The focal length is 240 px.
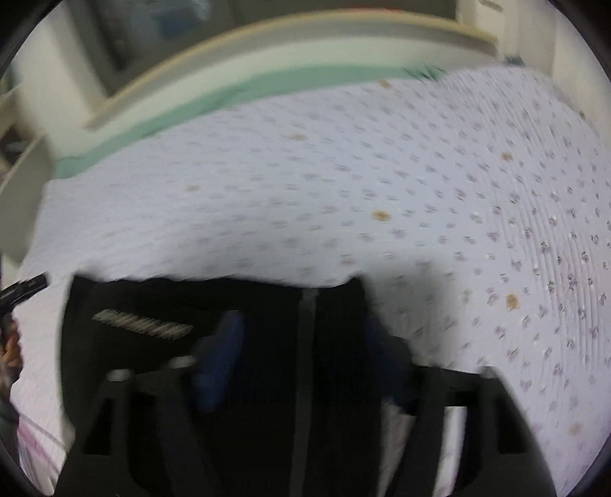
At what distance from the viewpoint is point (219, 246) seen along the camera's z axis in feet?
1.219

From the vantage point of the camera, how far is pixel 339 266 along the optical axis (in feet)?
1.033

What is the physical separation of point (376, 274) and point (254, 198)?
9.61 inches

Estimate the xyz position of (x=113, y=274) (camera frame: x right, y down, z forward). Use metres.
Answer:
(-0.423, 0.042, 0.393)

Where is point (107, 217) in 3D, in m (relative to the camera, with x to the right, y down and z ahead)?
(-0.552, -0.107, 0.482)

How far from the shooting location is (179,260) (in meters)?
0.377

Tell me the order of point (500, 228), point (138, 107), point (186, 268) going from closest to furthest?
point (500, 228) → point (186, 268) → point (138, 107)

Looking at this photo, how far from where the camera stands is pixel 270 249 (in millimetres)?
351

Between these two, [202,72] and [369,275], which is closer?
[369,275]

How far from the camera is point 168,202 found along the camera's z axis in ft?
1.473

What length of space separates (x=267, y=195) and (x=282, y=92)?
1.072 feet

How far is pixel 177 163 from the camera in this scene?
49.6 centimetres

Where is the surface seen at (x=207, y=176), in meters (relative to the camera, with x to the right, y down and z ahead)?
(-0.208, -0.169, 0.455)

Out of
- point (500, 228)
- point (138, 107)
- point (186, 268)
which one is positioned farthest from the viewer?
point (138, 107)

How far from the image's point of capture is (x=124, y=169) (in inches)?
21.63

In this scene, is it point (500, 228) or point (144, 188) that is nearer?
point (500, 228)

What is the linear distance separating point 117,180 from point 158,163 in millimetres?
194

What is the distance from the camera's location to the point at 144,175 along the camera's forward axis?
1.673 ft

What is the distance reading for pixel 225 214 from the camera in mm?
399

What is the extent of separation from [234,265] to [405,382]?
0.319m

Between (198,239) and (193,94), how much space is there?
52.3 centimetres

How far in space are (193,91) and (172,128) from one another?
134mm
